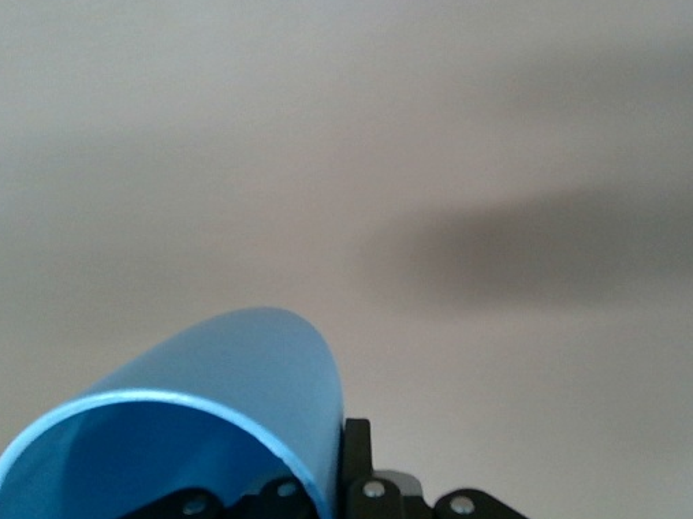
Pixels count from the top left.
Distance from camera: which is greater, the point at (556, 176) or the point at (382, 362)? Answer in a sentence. Of the point at (556, 176) and the point at (382, 362), the one sitting further away is the point at (382, 362).
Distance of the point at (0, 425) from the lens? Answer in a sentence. The camera sees the point at (0, 425) at a depth of 50.0 cm.
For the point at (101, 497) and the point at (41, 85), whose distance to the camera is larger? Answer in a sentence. Between the point at (101, 497) and the point at (41, 85), the more distant from the lens is the point at (41, 85).
